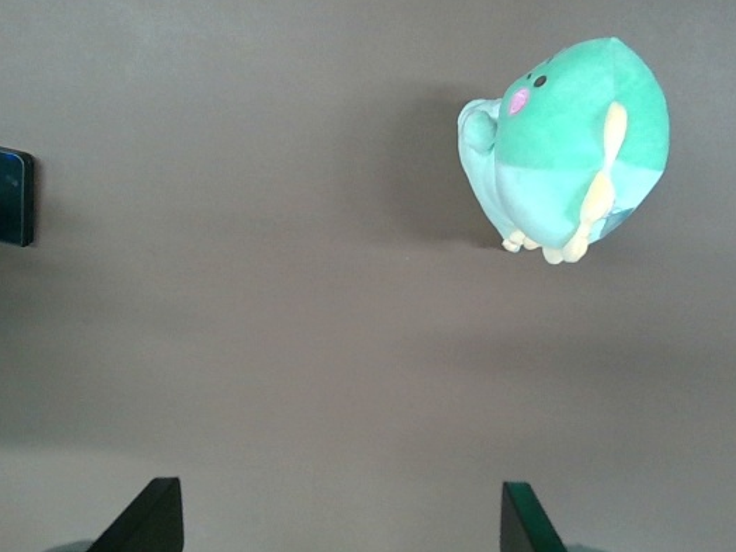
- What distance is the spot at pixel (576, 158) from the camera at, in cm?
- ~30.7 centimeters
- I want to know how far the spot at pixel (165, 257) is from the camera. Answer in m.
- ~0.516 meters
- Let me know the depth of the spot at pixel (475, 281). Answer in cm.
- ~51.3 centimeters
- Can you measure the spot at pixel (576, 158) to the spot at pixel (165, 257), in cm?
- ~37.7 centimeters
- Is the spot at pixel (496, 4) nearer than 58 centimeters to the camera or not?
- Yes
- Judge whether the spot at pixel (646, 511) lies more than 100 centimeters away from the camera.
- No
